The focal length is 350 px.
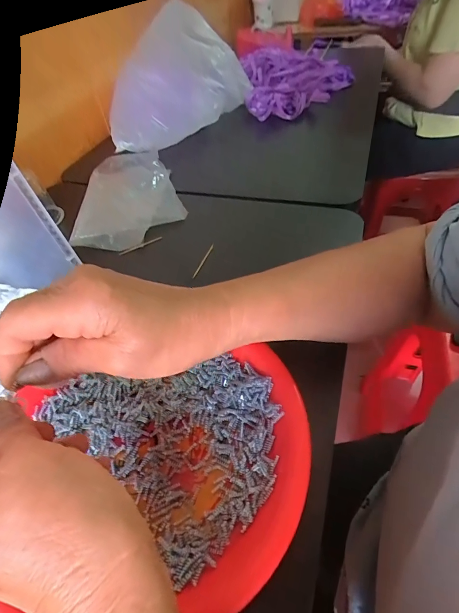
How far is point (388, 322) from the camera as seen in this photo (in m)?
0.27

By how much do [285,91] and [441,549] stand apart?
0.74 meters

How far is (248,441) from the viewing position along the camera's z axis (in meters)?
0.26

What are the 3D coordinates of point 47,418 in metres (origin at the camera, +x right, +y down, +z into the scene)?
(-0.147, 0.090, 0.279)

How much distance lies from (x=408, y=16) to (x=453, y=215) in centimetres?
131.8

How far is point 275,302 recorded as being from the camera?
237mm

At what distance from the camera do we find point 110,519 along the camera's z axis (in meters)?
0.14

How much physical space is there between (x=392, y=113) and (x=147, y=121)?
823mm

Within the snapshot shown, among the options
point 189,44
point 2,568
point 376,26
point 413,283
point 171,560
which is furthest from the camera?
point 376,26

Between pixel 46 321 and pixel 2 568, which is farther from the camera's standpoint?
pixel 46 321

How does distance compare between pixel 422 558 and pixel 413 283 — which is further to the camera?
pixel 413 283

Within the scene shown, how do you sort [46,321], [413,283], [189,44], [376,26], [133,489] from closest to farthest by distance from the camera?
[46,321]
[133,489]
[413,283]
[189,44]
[376,26]

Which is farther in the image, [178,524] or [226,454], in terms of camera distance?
[226,454]

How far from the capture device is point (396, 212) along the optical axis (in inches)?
60.88

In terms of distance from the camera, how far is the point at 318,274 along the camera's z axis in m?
0.27

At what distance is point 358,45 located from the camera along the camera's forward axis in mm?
951

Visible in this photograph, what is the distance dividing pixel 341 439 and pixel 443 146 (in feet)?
3.06

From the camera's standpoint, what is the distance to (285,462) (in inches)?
9.17

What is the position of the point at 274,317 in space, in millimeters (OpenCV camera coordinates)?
(31, 7, 235)

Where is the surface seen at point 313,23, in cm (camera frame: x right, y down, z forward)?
(27.4, -91.8, 113.5)

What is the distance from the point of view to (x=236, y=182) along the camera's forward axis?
702mm

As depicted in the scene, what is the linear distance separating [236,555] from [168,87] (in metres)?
0.63

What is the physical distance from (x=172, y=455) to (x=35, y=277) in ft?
0.81
